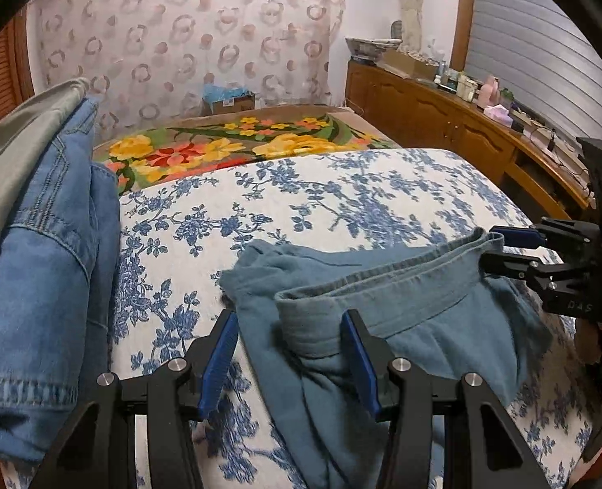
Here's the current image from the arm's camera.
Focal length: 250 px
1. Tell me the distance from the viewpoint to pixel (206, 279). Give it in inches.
6.6 inches
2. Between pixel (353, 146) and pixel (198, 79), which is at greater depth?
pixel (198, 79)
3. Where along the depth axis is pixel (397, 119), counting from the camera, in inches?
58.9 inches
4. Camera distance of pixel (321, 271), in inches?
6.2 inches
